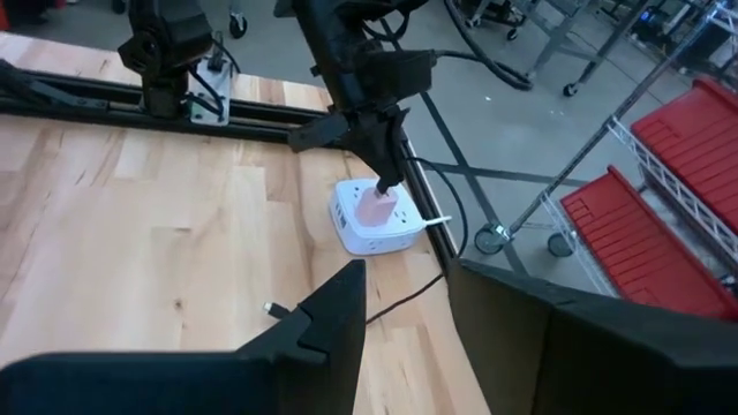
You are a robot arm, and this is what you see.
Question: Please report the left/right offset of the white charging hub seen at (371, 225) from the gripper. I need it in inches. Reply in plain English.
Answer: 0.4 inches left or so.

Question: How far in front of the end effector tip, along its axis, is the white charging hub seen at (371, 225) (inches)? Reply in plain English.
Answer: Close to 13.1 inches.

